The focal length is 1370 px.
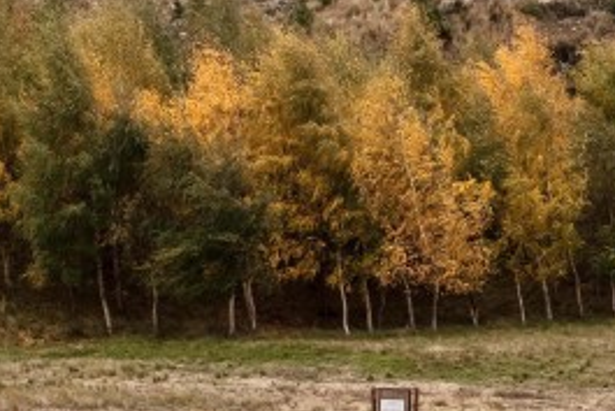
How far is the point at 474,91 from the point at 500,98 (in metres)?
1.50

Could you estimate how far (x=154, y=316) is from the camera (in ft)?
167

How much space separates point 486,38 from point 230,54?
1727cm

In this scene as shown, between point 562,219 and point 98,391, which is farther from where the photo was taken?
point 562,219

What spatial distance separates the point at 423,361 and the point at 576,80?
2282 cm

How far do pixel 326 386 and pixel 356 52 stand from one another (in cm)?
2745

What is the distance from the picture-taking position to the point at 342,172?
172 feet

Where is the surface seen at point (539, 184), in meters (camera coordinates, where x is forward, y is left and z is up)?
(54.45, -9.23, 0.84)

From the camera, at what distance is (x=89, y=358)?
4339 centimetres

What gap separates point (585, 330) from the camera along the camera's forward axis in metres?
50.5

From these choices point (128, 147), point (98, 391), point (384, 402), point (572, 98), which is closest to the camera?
point (384, 402)

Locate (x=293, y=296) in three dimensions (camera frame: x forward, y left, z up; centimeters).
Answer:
(5587, 57, -367)

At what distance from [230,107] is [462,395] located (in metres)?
20.2

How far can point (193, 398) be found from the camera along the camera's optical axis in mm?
33099

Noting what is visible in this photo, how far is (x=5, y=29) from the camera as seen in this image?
58.9 meters

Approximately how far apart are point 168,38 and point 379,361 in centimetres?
2553

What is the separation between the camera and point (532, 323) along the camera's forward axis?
53.7 metres

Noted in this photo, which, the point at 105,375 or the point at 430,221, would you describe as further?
the point at 430,221

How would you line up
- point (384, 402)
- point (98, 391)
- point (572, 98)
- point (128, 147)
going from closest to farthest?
point (384, 402) < point (98, 391) < point (128, 147) < point (572, 98)

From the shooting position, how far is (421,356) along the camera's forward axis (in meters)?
43.5

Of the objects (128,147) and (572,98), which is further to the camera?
(572,98)

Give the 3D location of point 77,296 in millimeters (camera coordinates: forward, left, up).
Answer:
(54056, 9041, -3552)

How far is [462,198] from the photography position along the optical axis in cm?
5306
